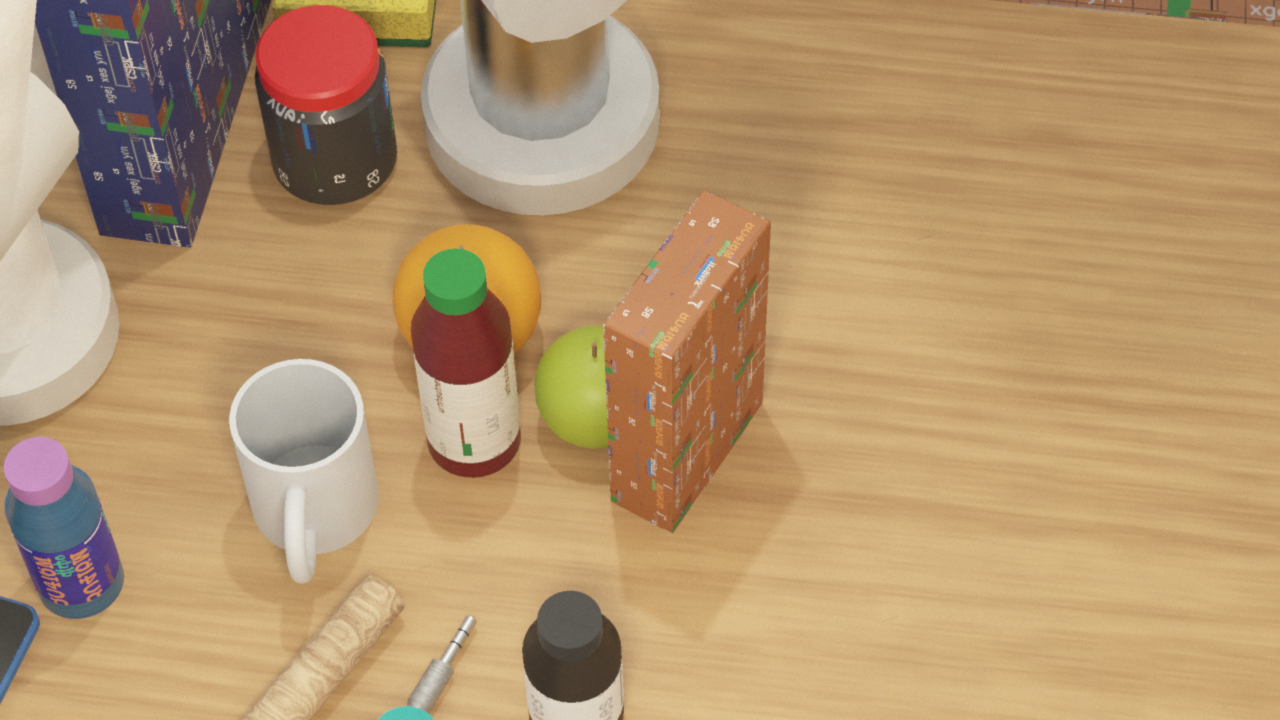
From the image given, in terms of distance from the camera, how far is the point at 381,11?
60.35 inches

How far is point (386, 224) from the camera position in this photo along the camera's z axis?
149.0 cm

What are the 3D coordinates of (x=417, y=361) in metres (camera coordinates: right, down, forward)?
(-0.109, 0.001, 1.333)

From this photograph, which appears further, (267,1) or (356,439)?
(267,1)

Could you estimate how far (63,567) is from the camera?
131.4 cm

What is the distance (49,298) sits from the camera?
1401 mm

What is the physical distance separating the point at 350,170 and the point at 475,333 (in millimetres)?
202

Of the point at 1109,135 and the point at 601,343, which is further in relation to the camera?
the point at 1109,135

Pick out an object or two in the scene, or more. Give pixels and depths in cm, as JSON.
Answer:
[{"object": "mug", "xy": [303, 433], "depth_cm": 139.6}]

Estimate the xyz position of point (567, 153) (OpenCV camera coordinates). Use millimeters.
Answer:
(-39, -112, 1471)

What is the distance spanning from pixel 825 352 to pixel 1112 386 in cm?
15.1

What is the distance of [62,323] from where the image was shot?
1414mm

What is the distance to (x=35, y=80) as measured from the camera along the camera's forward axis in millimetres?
1317

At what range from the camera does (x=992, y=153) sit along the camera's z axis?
59.51 inches

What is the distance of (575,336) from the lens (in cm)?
138.2

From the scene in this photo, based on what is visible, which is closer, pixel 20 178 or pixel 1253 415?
pixel 20 178

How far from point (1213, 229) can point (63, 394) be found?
0.623 m

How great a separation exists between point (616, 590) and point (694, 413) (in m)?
0.108
